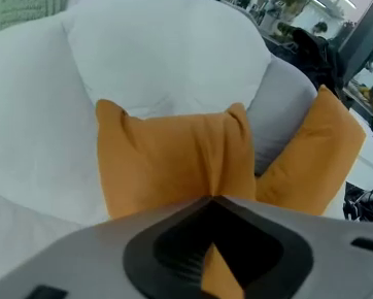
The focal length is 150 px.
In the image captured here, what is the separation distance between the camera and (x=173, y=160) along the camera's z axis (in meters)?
0.124

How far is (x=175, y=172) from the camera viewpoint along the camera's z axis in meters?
0.124

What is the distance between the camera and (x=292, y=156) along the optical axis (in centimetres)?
26.8

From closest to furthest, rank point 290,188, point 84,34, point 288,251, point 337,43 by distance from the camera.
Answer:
point 288,251
point 84,34
point 290,188
point 337,43

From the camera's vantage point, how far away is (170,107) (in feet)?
1.007

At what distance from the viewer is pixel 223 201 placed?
0.103 m

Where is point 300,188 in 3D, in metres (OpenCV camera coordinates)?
(0.204, 0.079, 0.240)

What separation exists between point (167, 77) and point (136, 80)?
59mm

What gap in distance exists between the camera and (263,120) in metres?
0.347

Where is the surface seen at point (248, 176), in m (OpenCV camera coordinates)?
(0.052, 0.023, 0.125)

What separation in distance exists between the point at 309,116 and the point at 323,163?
116mm

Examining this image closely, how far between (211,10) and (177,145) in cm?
33.1

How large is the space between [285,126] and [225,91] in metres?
0.175

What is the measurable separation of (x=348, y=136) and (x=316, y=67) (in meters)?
0.355

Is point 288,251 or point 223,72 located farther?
point 223,72

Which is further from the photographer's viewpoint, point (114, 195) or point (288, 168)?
point (288, 168)

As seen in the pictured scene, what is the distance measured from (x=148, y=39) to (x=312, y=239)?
0.320 m

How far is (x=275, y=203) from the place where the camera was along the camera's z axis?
26.0 centimetres

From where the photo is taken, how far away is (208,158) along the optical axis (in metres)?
0.122

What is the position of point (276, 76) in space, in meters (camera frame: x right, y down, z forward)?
(0.228, -0.181, 0.323)

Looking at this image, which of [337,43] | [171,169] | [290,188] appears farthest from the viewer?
[337,43]

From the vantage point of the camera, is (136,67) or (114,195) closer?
(114,195)

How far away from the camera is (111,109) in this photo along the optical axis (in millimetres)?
136
